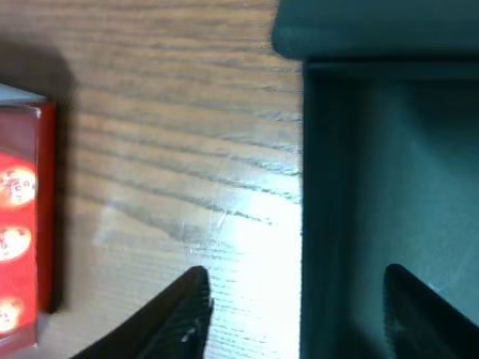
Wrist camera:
* **the red Hello Panda box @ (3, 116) left or right of hand:** left
* **Image vertical correction to aim the gripper at the red Hello Panda box:** up
* **gripper approach distance the red Hello Panda box:** 3.0 inches
